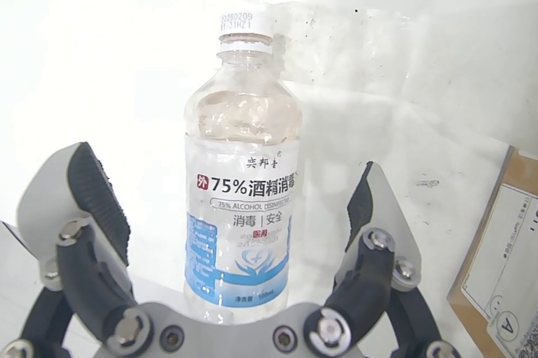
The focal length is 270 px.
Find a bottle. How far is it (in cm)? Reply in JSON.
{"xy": [242, 119], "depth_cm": 12.4}
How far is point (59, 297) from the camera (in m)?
0.077
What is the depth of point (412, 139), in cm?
16.0
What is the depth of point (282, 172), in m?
0.131
